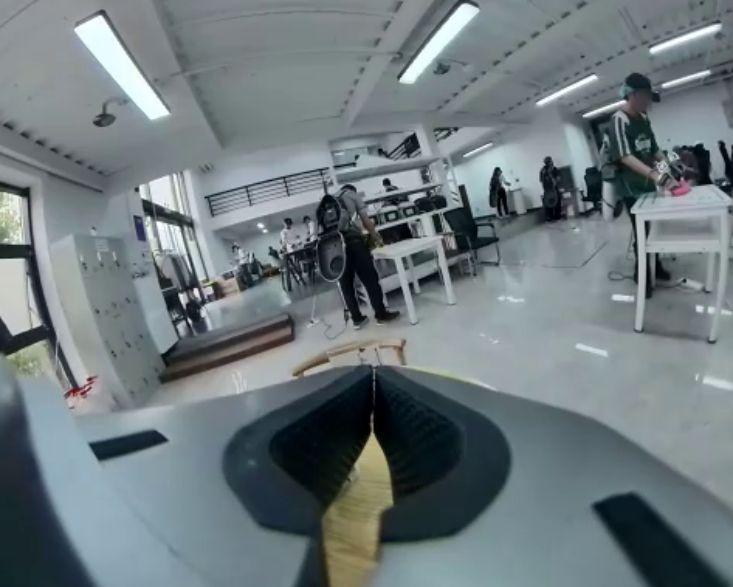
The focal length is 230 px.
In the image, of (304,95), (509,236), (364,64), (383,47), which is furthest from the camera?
(509,236)

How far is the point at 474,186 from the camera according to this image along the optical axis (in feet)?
14.752

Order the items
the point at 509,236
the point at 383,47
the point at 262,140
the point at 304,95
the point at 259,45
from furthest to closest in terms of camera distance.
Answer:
the point at 509,236
the point at 262,140
the point at 304,95
the point at 383,47
the point at 259,45

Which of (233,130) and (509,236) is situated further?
(509,236)

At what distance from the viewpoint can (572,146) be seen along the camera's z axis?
131.38 inches

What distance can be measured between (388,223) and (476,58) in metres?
2.631

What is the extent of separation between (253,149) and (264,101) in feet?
2.610

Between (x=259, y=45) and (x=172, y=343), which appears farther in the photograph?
(x=172, y=343)

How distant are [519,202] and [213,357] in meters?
6.028

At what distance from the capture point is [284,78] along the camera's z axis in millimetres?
1819

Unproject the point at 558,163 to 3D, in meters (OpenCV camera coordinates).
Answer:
(4.139, -2.622, 3.620)

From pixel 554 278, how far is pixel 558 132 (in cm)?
393.3

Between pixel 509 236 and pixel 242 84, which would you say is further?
pixel 509 236

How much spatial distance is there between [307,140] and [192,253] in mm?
3284

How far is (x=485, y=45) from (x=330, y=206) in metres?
2.830

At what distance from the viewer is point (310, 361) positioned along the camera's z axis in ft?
2.671

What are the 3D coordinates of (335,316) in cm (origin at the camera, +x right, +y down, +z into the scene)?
(-42.2, 32.2, 321.7)

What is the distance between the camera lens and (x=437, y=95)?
288.4 centimetres

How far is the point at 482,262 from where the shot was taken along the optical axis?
11.281 feet

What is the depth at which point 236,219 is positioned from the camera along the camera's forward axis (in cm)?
397.7

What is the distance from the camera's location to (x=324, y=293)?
12.969 ft

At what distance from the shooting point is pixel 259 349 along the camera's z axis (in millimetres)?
2733

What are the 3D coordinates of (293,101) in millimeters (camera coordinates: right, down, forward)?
(-968, -2411, 2314)
